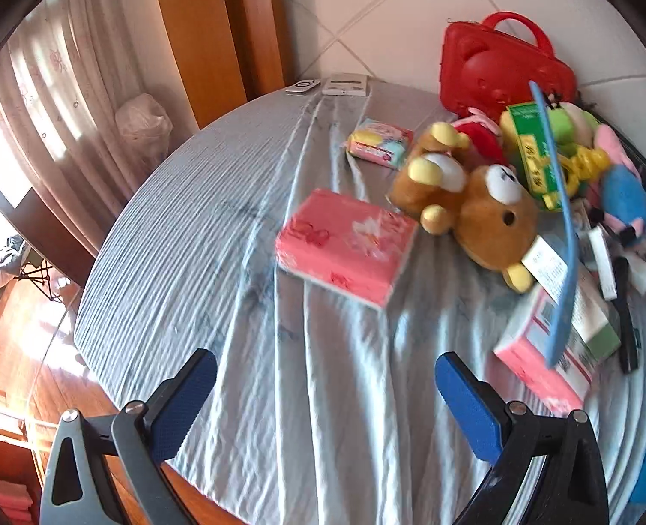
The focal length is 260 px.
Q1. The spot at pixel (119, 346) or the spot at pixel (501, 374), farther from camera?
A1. the spot at pixel (119, 346)

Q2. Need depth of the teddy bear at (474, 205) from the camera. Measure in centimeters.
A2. 21.3 centimeters

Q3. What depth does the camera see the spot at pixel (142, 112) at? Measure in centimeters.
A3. 76.6 centimeters

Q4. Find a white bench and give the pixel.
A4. This image doesn't seem to have a white bench in it.

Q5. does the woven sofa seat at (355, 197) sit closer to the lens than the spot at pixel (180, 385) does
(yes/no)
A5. There isn't a woven sofa seat in this view.

